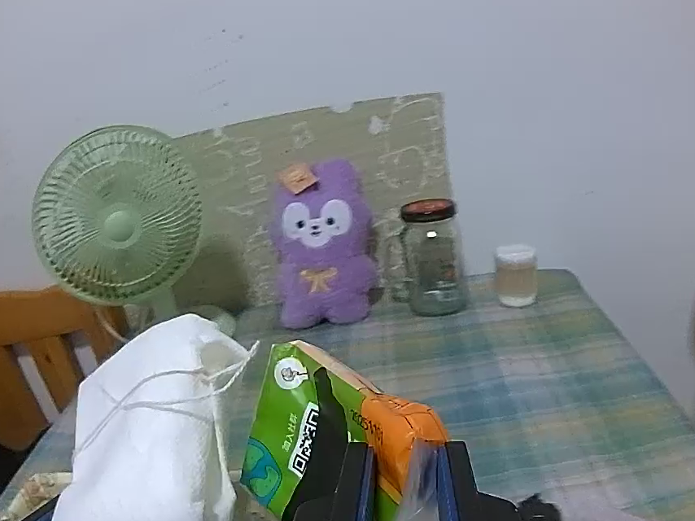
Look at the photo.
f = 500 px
Q1. To slide the green desk fan seen at [115, 206] horizontally in the image until it touches the purple plush seen at [324, 225], which way does the green desk fan seen at [115, 206] move, right or left?
A: left B: right
A1. B

Q2. If the green desk fan seen at [115, 206] and the purple plush seen at [324, 225] traded places, would the purple plush seen at [324, 225] end up to the left or right of the green desk fan seen at [115, 206]?
A: right B: left
A2. B

